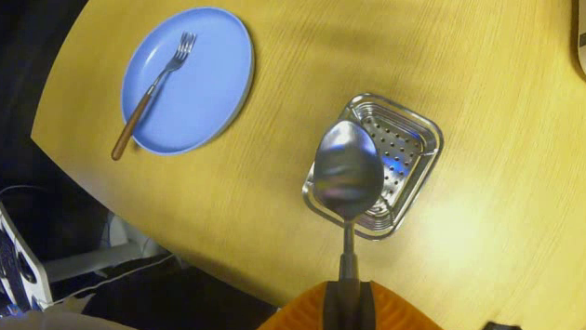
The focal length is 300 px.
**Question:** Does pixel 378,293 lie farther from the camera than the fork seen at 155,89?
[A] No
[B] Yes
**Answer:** A

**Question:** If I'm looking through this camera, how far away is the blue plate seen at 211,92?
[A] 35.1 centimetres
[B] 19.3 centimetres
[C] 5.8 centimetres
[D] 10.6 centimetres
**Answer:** A

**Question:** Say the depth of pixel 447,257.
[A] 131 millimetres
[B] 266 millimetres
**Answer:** B

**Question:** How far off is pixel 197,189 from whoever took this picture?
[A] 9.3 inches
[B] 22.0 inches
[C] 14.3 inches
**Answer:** C

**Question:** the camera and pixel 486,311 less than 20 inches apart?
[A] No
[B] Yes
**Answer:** B

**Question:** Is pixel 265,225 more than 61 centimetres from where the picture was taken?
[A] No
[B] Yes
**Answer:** A

